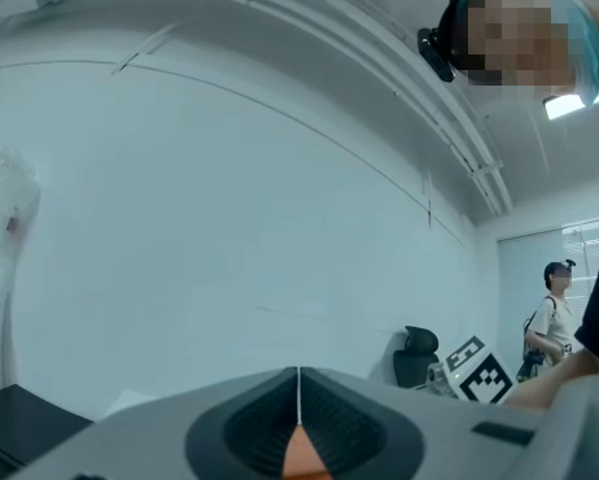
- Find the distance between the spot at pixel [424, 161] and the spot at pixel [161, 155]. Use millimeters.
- roughly 2348 millimeters
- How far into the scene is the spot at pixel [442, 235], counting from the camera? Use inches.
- roughly 67.4 inches
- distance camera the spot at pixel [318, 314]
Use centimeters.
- roughly 90.0 centimeters
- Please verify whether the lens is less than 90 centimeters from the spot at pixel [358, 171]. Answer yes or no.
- no
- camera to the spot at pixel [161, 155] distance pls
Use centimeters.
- roughly 76.5 centimeters
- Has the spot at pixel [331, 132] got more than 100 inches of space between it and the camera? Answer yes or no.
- no
